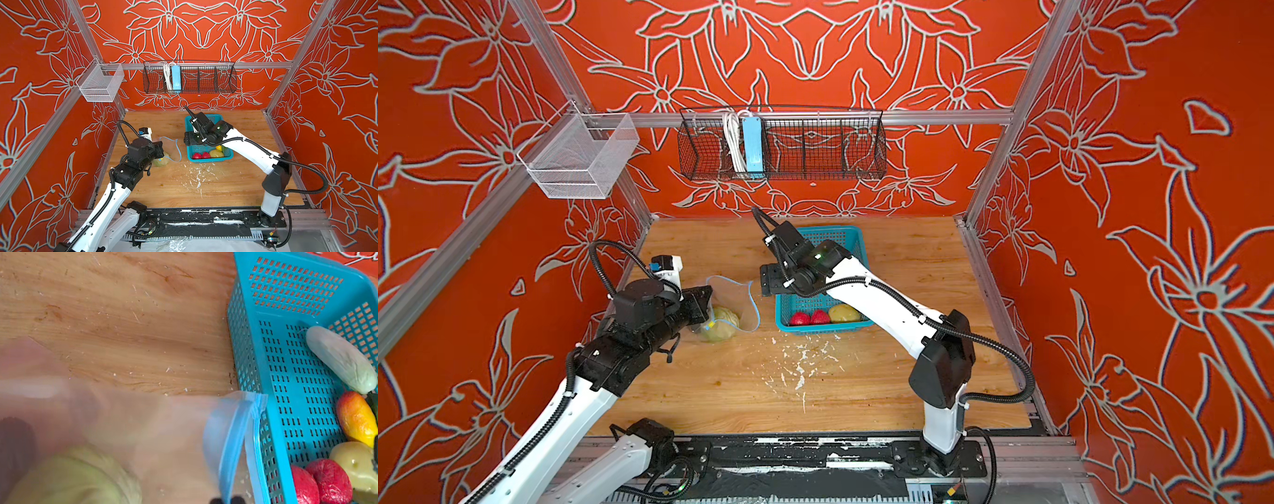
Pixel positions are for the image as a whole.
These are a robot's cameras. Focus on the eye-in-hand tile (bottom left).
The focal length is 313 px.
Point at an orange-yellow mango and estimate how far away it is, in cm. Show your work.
Location: (357, 417)
Endpoints: (342, 429), (374, 413)
Apparent size = sqrt((374 - 342)**2 + (429 - 413)**2) = 36 px
Actual size ~ 4.8 cm
Distance from the camera = focal length * actual size / apparent size = 313 * 4.8 / 36 = 41.7 cm
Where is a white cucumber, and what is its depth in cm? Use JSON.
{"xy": [340, 359], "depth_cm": 47.2}
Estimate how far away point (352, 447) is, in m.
0.41
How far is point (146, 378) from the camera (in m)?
0.38
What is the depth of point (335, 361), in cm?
47.8
